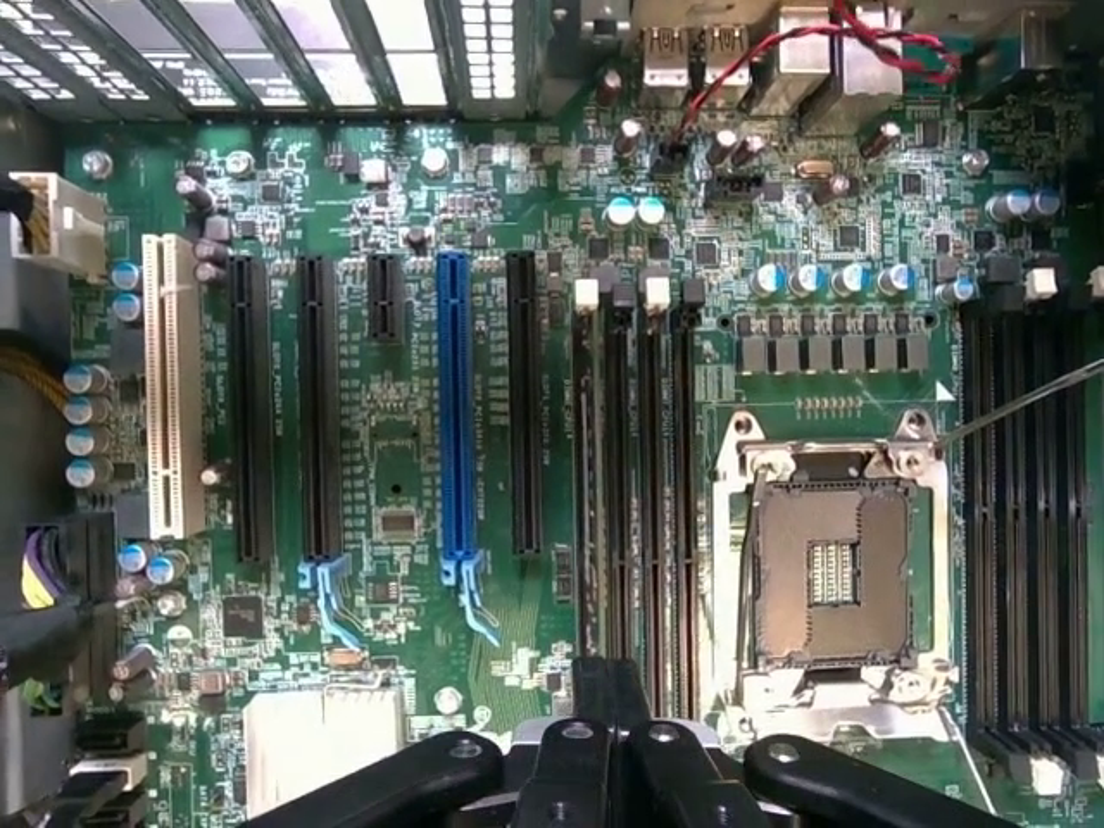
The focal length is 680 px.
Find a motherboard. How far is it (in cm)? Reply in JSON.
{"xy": [451, 409], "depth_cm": 20.1}
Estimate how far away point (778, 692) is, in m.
0.21
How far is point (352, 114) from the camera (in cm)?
20.2
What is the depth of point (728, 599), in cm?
21.1
